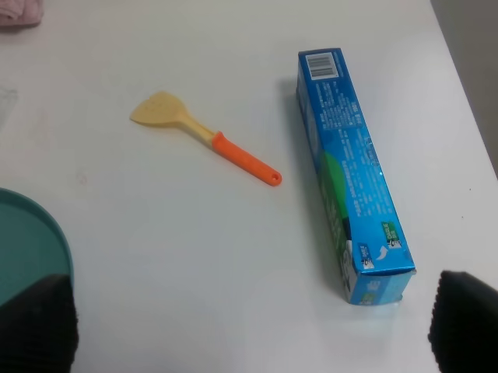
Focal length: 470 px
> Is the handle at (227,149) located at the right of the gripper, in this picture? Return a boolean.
False
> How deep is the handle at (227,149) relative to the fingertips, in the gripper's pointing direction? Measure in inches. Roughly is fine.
13 inches
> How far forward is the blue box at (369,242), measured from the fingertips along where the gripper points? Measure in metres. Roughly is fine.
0.20 metres
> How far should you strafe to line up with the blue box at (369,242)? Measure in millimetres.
89 millimetres right
